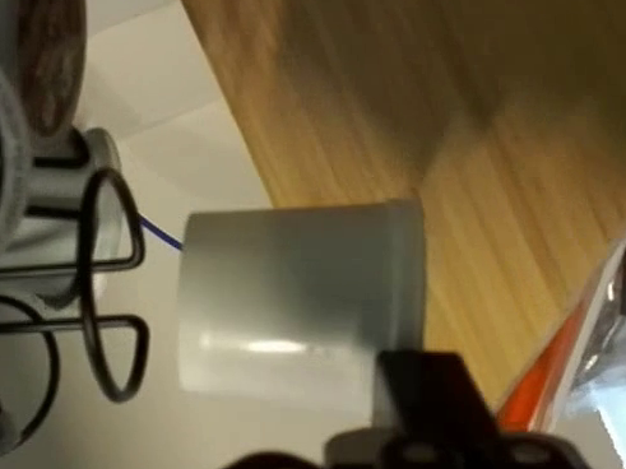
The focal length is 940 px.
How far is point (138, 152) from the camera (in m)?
0.923
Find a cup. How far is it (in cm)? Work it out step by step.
Pixel: (305, 279)
Edge pixels: (179, 309), (423, 309)
Apparent span = 423 − 179 = 244 px
Actual span ≈ 4.7 cm
Distance from the camera = focal length × actual span / apparent span = 940 × 4.7 / 244 = 18.1 cm
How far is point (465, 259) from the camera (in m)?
0.263
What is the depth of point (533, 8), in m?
0.218
